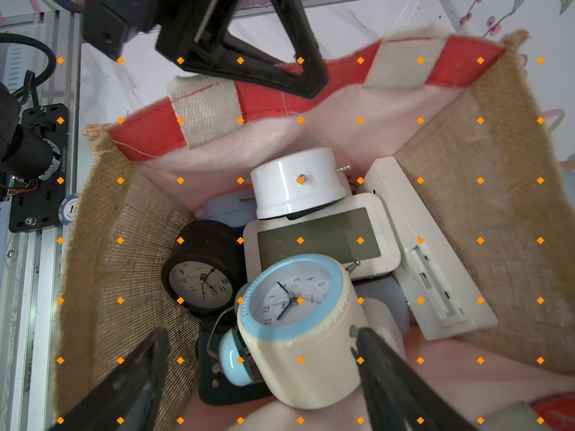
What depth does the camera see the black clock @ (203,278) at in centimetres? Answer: 23.3
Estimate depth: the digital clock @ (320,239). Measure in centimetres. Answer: 22.9
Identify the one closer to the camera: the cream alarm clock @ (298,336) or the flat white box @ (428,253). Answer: cream alarm clock
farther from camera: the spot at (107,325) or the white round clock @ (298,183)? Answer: white round clock @ (298,183)
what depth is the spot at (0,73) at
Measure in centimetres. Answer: 37.3
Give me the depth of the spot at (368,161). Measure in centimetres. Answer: 26.0
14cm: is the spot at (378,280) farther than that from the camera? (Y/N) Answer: Y
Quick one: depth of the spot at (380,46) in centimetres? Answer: 14.3
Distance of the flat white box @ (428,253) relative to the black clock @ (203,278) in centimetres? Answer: 20.2
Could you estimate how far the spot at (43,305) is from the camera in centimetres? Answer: 29.5
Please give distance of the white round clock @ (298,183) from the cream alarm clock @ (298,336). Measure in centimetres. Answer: 10.3
